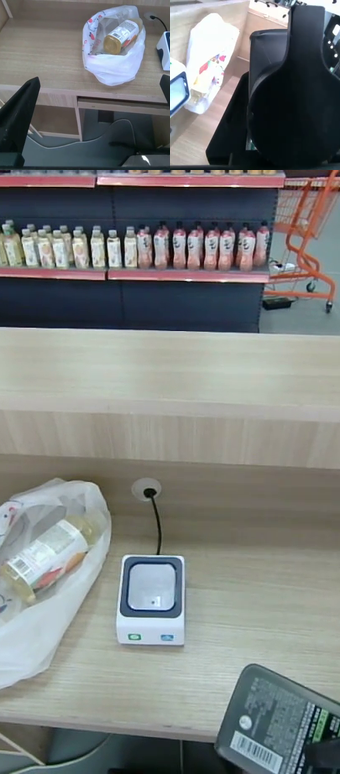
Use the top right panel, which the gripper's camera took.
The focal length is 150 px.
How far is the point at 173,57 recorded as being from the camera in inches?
16.18

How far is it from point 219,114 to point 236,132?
0.724 m

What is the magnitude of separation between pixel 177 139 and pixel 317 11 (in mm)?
695

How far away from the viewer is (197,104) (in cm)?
55.1

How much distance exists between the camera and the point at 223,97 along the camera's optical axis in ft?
2.845

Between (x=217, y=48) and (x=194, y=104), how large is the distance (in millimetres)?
214

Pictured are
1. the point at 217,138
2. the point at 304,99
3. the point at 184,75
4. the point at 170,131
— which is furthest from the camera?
the point at 170,131

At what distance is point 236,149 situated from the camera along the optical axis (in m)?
0.071

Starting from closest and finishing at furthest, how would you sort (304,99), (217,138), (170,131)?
(304,99)
(217,138)
(170,131)

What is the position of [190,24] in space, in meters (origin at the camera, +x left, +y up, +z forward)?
(0.173, 0.163, 0.420)

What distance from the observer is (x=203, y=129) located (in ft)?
2.252

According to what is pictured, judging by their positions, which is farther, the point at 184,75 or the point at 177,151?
the point at 177,151

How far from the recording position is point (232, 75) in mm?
1040

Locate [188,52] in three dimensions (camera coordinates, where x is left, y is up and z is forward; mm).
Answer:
(191, 93, 452)

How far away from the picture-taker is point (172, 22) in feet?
1.179

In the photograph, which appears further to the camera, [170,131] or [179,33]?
[170,131]

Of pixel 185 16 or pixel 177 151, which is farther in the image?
pixel 177 151

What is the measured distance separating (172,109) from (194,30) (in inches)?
8.47

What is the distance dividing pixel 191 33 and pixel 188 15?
1.91 inches

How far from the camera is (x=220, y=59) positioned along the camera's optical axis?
1.995 feet

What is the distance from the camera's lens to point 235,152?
69 mm

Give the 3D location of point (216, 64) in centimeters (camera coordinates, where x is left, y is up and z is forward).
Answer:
(13.2, 7.3, 53.6)

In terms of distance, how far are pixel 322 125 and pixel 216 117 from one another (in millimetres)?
743
